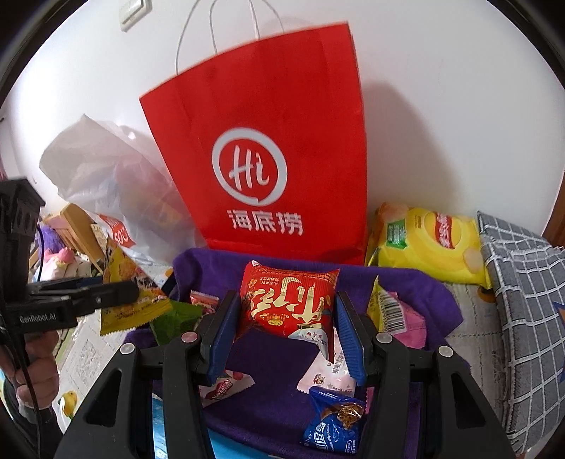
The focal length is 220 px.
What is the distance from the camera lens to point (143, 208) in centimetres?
26.7

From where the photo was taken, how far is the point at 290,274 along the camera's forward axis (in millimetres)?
116

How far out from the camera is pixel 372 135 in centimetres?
25.3

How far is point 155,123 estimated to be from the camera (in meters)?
0.183

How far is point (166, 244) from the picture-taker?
0.307 m

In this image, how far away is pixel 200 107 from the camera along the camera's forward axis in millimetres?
163

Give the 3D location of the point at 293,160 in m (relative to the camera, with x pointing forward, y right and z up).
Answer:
(0.178, 0.006, 0.069)

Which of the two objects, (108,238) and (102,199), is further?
(102,199)

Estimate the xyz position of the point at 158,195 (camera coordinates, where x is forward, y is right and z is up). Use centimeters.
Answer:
(28.5, -19.5, 6.8)

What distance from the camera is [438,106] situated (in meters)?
0.192

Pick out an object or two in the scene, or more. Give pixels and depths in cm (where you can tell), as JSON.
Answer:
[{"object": "red paper bag", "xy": [268, 141], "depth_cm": 17.3}, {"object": "pink packet", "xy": [409, 317], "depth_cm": 14.0}, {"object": "yellow chip bag", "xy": [427, 243], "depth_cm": 22.8}, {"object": "white handles", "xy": [212, 35]}, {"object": "blue packet", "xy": [334, 424], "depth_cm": 12.8}, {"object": "red packet", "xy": [288, 303], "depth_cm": 10.3}]

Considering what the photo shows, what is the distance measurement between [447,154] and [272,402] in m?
0.374

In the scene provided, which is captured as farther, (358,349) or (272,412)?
(272,412)

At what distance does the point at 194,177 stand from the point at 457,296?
0.354m

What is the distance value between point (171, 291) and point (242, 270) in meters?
0.114

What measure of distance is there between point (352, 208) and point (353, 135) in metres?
0.069

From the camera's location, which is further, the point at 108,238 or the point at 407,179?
the point at 407,179

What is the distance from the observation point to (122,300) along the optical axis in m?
0.130
